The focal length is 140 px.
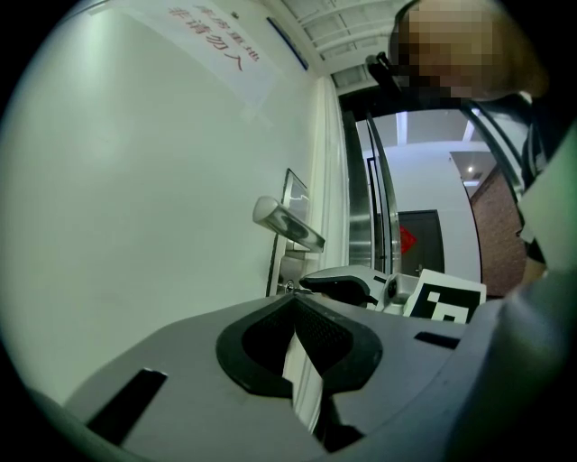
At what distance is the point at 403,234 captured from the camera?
2.698 m

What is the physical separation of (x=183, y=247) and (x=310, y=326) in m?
0.118

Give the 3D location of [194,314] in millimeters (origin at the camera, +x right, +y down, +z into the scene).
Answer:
(-88, 78, 98)

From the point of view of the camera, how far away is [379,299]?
0.124 metres

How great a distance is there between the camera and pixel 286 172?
0.746 ft

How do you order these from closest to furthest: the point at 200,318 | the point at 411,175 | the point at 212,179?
the point at 200,318 < the point at 212,179 < the point at 411,175

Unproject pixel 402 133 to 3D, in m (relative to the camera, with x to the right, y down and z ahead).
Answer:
(2.705, -2.339, 2.290)

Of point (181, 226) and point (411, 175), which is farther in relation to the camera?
point (411, 175)

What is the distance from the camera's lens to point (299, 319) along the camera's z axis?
0.094 metres

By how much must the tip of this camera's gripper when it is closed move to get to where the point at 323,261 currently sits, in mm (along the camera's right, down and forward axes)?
(56, 7, 147)

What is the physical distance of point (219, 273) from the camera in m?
0.125

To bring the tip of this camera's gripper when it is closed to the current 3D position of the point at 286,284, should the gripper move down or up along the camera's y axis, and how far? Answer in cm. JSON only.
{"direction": "down", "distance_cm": 2.9}

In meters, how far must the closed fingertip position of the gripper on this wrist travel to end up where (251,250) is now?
0.081

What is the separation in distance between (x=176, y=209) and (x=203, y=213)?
0.082 feet

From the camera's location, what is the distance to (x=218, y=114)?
0.387 ft

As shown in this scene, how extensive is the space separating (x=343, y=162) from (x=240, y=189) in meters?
0.368

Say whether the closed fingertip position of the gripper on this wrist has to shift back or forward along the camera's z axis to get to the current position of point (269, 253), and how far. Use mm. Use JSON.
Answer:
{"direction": "forward", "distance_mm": 76}

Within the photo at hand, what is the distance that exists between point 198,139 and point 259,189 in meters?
0.093

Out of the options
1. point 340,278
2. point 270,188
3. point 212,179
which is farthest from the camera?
point 270,188

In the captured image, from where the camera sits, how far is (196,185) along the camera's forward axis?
0.354ft

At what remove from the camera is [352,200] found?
0.606m

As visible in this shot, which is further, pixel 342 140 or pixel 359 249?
pixel 359 249

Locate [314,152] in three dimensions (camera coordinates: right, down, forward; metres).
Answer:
(0.064, -0.204, 0.329)

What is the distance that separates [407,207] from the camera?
250.9 cm

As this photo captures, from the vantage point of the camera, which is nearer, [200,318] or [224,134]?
[200,318]

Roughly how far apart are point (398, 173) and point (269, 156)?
12.365 ft

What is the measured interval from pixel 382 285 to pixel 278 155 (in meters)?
0.241
